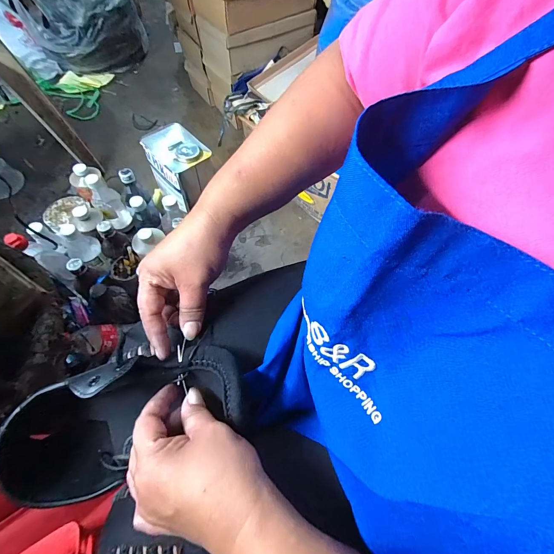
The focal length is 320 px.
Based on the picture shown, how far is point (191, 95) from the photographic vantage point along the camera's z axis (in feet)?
4.005

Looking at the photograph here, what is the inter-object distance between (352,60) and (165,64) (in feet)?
4.656

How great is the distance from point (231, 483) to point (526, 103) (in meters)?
0.256

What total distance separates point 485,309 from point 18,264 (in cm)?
61.4

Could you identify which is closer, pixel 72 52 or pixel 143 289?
pixel 143 289

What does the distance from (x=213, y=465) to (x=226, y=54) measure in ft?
3.362

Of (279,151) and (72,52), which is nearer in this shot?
(279,151)

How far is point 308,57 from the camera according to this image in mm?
977

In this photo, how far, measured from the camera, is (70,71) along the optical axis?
1191 millimetres

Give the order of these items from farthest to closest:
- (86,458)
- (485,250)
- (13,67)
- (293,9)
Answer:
1. (293,9)
2. (13,67)
3. (86,458)
4. (485,250)

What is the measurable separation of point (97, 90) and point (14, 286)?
3.507 feet

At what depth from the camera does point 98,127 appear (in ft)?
3.492

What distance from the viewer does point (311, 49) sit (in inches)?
38.19

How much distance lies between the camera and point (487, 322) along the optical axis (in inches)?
4.99

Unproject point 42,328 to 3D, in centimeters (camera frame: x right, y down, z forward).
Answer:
(-33.0, 7.0, 46.2)

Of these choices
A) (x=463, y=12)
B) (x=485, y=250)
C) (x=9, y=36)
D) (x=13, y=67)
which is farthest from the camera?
(x=9, y=36)

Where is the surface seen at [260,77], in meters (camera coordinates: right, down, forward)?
(-0.048, -0.611, 0.936)

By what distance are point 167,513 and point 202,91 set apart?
1.272 m

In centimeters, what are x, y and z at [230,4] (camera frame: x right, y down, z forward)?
(-11.7, -69.6, 77.5)

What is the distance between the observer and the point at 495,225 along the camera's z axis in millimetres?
129

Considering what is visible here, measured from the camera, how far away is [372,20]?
8.61 inches

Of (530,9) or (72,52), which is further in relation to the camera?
(72,52)

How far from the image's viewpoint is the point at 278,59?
957mm
